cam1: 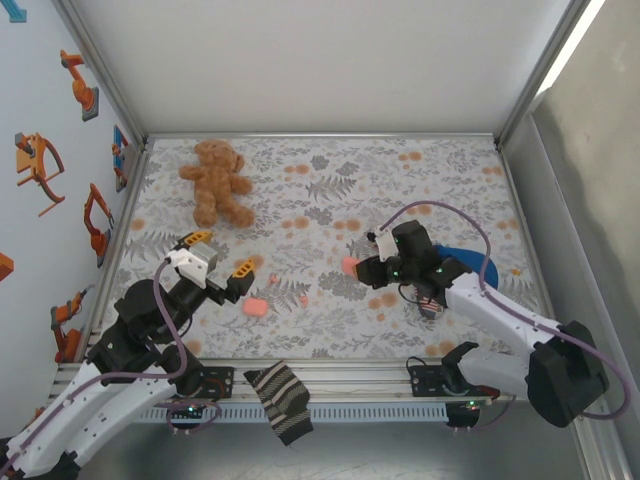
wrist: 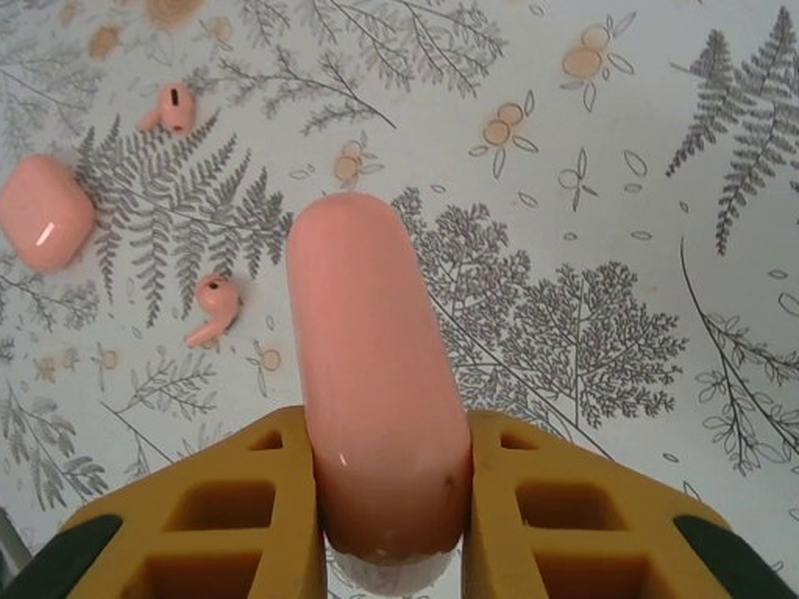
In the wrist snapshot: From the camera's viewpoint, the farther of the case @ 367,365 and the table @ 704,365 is the table.
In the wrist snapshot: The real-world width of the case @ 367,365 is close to 2.0 cm.
